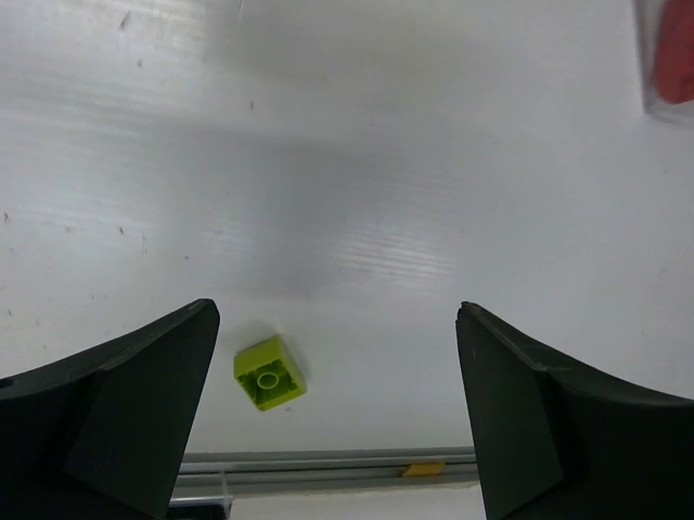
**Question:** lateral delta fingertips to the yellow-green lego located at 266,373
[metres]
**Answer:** left 0.044

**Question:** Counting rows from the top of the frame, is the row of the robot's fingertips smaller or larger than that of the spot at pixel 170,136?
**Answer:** larger

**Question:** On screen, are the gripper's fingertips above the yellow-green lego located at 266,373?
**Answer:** yes

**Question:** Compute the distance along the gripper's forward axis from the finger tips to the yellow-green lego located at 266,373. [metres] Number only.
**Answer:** 0.033

